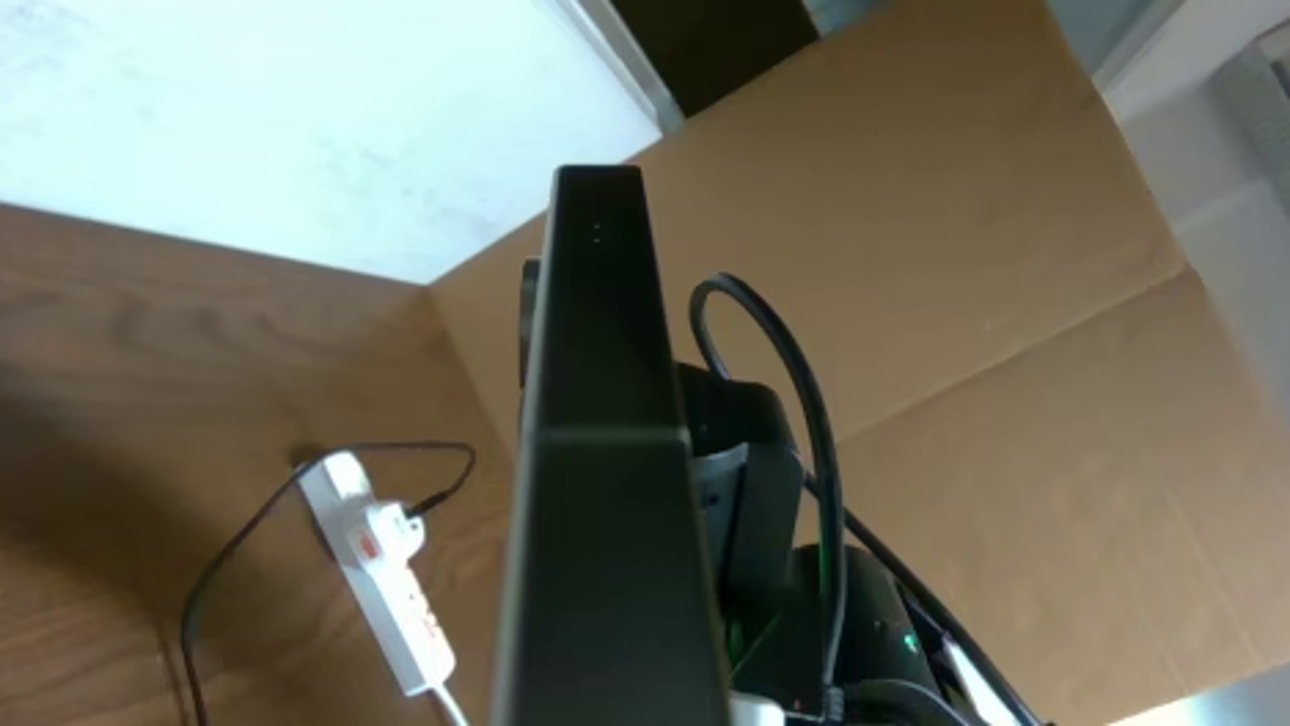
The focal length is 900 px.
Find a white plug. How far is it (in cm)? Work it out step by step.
Location: (372, 534)
Edge pixels: (335, 454), (447, 675)
Span in the image = √((447 - 335)² + (675 - 454)²) = 248 px
Real span ≈ 20.4 cm
Distance = focal length × real span / span in the image = 900 × 20.4 / 248 = 74.0 cm
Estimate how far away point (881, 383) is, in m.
0.969
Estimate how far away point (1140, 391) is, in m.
0.902
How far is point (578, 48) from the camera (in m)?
0.730
